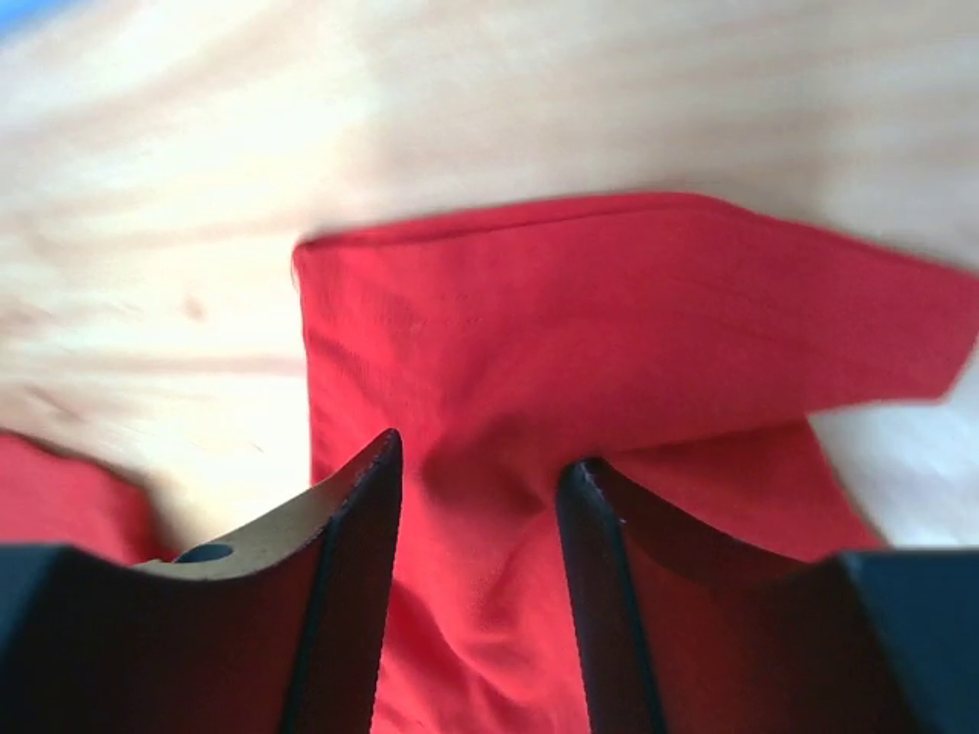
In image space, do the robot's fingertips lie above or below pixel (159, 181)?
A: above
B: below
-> B
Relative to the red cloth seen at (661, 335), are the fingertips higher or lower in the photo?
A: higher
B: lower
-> B
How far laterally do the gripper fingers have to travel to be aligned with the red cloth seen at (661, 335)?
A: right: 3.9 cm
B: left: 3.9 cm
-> A
